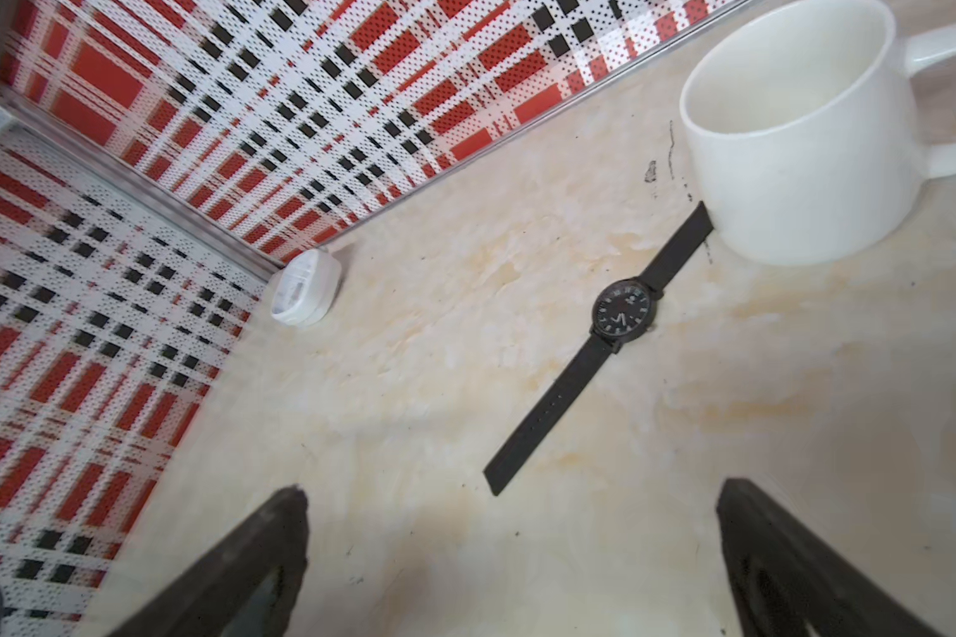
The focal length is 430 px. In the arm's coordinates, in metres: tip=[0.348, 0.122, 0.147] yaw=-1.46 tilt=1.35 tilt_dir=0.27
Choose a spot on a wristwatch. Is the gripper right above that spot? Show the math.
Wristwatch: at (626, 305)
Going straight down, the gripper lands at: (705, 626)
Gap right in the picture ≈ 0.008 m (measured in the arm's xy plane; from this camera angle, the point appears left of the landing spot)
Gap up in the picture ≈ 0.149 m
Picture right, in the arm's axes = (cos(yaw), sin(yaw)) = (cos(-1.46), sin(-1.46)) = (0.111, -0.994)
Picture up, in the arm's axes = (-sin(yaw), cos(yaw)) = (0.994, 0.111)
Move = gap right * picture right + gap up * picture up = 0.008 * (0.111, -0.994) + 0.149 * (0.994, 0.111) = (0.149, 0.009) m
Goal = tip + move = (0.348, 0.122) + (0.149, 0.009) = (0.497, 0.131) m
Distance to move = sqrt(0.149^2 + 0.009^2) = 0.149 m
Lined up (within 0.02 m)? 0.149 >= 0.02, so no
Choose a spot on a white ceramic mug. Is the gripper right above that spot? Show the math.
White ceramic mug: at (812, 154)
Going straight down, the gripper lands at: (705, 626)
Gap right in the picture ≈ 0.110 m
Gap up in the picture ≈ 0.117 m
Picture right, in the arm's axes = (cos(yaw), sin(yaw)) = (cos(-1.46), sin(-1.46)) = (0.111, -0.994)
Picture up, in the arm's axes = (-sin(yaw), cos(yaw)) = (0.994, 0.111)
Move = gap right * picture right + gap up * picture up = 0.110 * (0.111, -0.994) + 0.117 * (0.994, 0.111) = (0.129, -0.096) m
Goal = tip + move = (0.348, 0.122) + (0.129, -0.096) = (0.477, 0.026) m
Distance to move = sqrt(0.129^2 + (-0.096)^2) = 0.161 m
Lined up (within 0.02 m)? 0.161 >= 0.02, so no
